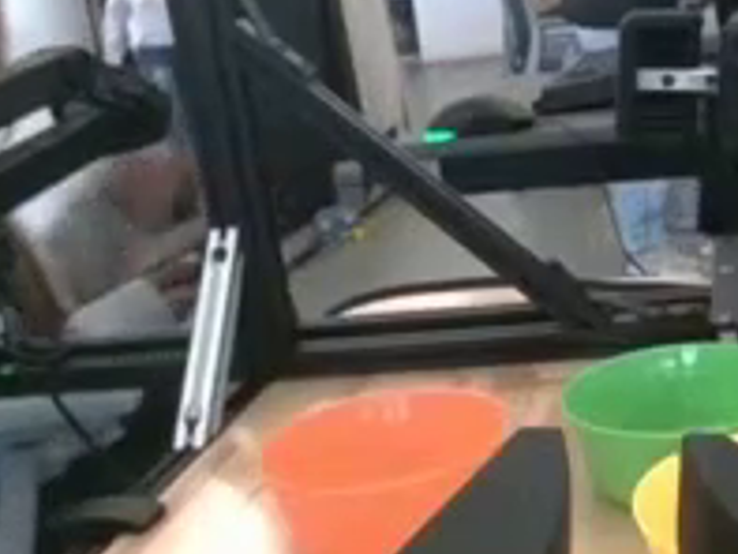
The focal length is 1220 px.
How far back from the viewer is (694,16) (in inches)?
21.95

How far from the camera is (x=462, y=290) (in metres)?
0.92

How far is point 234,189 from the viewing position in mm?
831

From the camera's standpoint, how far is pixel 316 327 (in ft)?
2.90

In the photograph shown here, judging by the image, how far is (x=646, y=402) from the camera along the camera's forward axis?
2.056ft

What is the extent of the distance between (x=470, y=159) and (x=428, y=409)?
614 mm

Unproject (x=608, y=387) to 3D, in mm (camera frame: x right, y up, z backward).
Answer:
(126, -57, -621)

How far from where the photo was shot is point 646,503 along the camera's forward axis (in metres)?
0.51

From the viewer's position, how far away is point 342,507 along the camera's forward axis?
20.92 inches

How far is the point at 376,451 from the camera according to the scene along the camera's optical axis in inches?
24.78

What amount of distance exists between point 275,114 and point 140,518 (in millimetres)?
321

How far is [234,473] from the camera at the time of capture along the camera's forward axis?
0.69 metres

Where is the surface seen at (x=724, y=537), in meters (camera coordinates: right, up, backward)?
(0.026, -0.019, -0.086)

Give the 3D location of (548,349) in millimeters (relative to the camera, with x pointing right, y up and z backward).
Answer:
(120, -48, -787)
